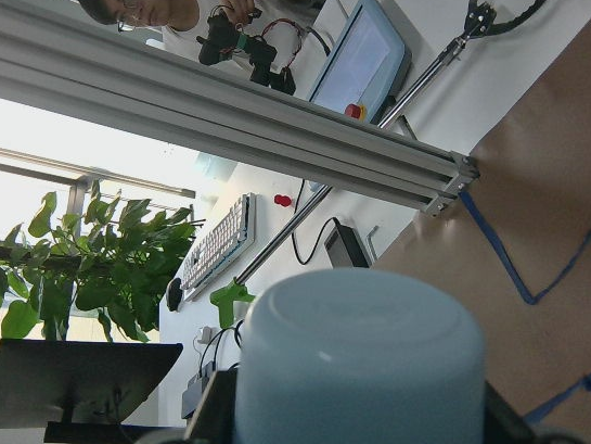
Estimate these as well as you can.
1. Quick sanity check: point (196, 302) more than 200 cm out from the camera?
No
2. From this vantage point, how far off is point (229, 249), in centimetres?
119.1 cm
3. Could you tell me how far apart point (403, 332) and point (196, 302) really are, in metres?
1.345 m
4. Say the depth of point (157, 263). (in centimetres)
294.8 cm
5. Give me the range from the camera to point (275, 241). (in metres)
0.872 m
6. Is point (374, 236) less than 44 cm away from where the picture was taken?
No
